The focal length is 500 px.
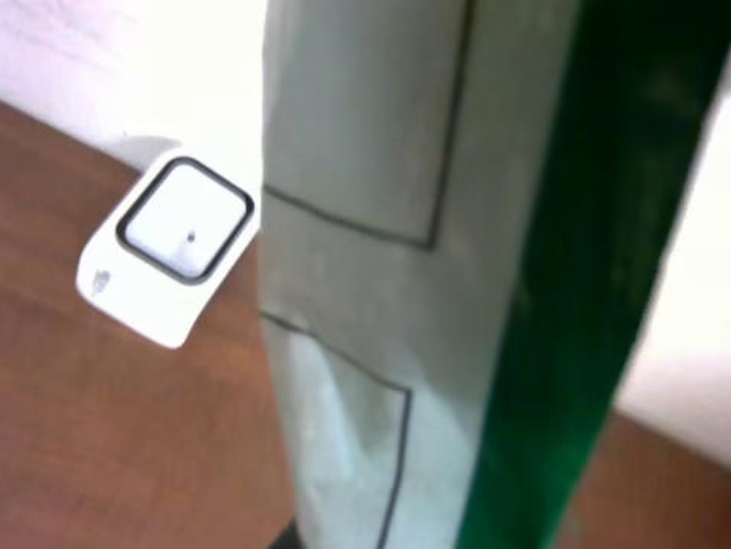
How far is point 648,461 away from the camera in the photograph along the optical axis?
0.565 meters

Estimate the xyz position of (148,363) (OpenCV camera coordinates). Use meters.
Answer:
(-0.164, 0.068, 0.382)

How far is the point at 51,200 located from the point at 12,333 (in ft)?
0.380

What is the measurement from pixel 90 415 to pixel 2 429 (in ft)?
0.161

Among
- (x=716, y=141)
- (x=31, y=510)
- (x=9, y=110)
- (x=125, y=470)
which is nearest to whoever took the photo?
(x=716, y=141)

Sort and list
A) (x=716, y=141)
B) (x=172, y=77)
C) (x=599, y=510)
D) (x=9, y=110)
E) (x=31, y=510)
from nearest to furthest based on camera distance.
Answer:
(x=716, y=141) → (x=31, y=510) → (x=172, y=77) → (x=9, y=110) → (x=599, y=510)

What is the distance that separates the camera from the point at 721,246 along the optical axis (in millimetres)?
344

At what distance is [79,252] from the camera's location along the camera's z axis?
399mm

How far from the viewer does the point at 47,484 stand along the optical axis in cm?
32.1

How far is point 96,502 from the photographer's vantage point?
0.327 m

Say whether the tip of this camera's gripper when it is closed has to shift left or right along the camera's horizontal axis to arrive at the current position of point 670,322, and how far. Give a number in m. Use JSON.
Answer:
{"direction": "right", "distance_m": 0.266}

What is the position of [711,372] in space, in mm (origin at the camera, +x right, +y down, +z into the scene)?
(337, 96, 463)

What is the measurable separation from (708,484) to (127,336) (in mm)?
679

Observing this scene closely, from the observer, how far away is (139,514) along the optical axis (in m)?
0.334

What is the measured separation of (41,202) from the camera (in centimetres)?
40.5

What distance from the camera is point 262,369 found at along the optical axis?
41.8 cm

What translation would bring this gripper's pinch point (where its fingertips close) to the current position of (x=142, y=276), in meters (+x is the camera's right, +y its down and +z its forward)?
(-0.159, -0.033, 0.255)

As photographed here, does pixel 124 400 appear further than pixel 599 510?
No

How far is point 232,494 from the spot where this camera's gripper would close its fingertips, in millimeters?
313

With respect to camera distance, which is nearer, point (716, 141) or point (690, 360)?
point (716, 141)

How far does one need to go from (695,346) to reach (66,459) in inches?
20.27

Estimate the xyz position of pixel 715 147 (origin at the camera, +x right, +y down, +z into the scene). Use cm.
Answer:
(21.2, -7.7, 28.8)

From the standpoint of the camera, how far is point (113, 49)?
1.191 feet

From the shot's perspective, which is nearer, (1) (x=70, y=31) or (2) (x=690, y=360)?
(1) (x=70, y=31)

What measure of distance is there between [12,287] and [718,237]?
0.509m

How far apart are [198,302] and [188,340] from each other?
0.059 metres

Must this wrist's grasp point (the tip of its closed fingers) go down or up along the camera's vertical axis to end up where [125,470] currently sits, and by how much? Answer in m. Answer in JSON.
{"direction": "down", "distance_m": 0.099}
